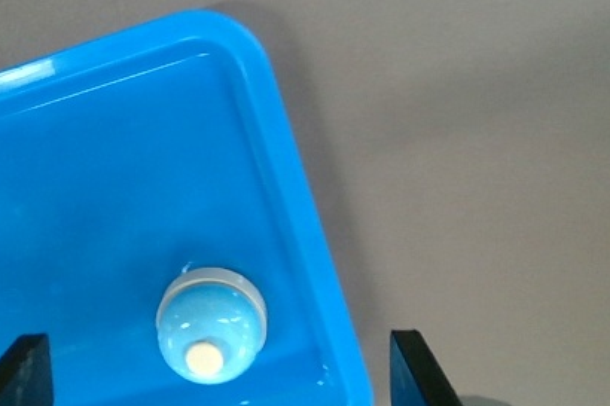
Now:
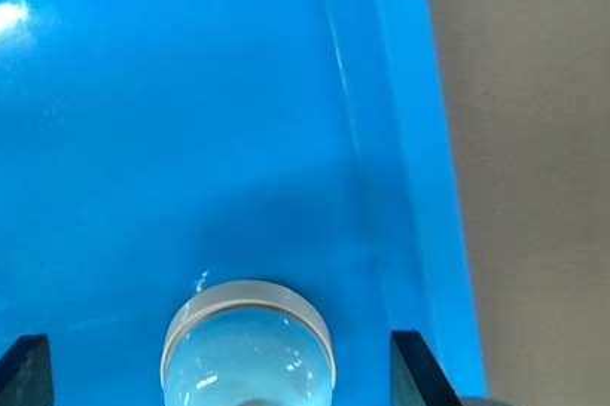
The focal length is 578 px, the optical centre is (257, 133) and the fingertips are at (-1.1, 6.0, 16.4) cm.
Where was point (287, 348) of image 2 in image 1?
[231, 308]
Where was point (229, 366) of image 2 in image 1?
[194, 317]
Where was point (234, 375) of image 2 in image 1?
[197, 323]
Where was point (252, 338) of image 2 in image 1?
[209, 301]
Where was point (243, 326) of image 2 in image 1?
[203, 294]
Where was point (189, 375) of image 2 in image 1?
[171, 324]
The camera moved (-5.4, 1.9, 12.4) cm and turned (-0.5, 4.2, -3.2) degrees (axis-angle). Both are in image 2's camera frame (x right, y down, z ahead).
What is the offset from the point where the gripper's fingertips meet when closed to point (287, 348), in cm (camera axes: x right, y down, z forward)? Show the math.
In image 1: (231, 308)
Lens distortion: small
With the camera's turn undone = (231, 308) rotated by (0.5, -4.2, 3.2) degrees = (179, 301)
Parallax in x = 179 − 287 = -108 px
Pixels from centre = 179 − 257 = -78 px
Depth = (focal length × move right − pixels from centre × move ahead) / parallax = (578 × (-5.4) − (-78) × 12.4) / (-108) = (-3121.2 − (-967.2)) / (-108) = -2154 / (-108) = 19.9 cm
Right of the camera = (x − centre x) × depth / focal length = (287 − 257) × 19.9 / 578 = 1.0 cm
Down from the camera = (y − centre y) × depth / focal length = (348 − 133) × 19.9 / 578 = 7.4 cm
Offset = (right, down, depth) − fingertips = (1.0, 7.4, 19.9) − (-1.1, 6.0, 16.4) = (2.1, 1.4, 3.5) cm
Between the fingers? no
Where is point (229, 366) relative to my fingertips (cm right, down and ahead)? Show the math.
In image 1: (194, 317)
Lens distortion: small
With the camera's turn undone = (194, 317) rotated by (0.5, -4.2, 3.2) degrees = (141, 309)
Parallax in x = 141 − 229 = -88 px
Pixels from centre = 141 − 257 = -116 px
Depth = (focal length × move right − pixels from centre × move ahead) / parallax = (578 × (-5.4) − (-116) × 12.4) / (-88) = (-3121.2 − (-1438.4)) / (-88) = -1682.8 / (-88) = 19.1 cm
Right of the camera = (x − centre x) × depth / focal length = (229 − 257) × 19.1 / 578 = -0.9 cm
Down from the camera = (y − centre y) × depth / focal length = (366 − 133) × 19.1 / 578 = 7.7 cm
Offset = (right, down, depth) − fingertips = (-0.9, 7.7, 19.1) − (-1.1, 6.0, 16.4) = (0.2, 1.7, 2.7) cm
Between the fingers? no
